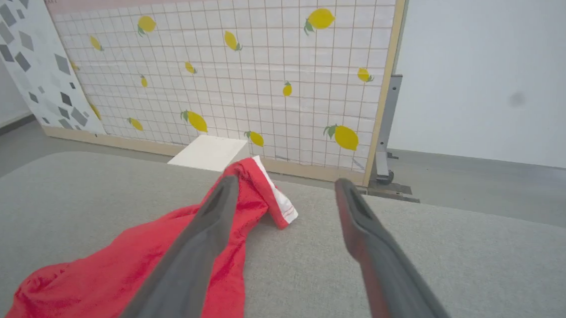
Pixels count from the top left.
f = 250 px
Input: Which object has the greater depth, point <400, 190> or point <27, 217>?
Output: point <400, 190>
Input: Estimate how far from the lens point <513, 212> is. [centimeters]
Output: 80.2
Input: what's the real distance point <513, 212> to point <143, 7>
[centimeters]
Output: 139.9
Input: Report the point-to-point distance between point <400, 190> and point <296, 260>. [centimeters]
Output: 76.9
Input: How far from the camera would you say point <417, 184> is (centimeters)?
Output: 95.9
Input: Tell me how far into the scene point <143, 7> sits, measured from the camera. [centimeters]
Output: 79.8
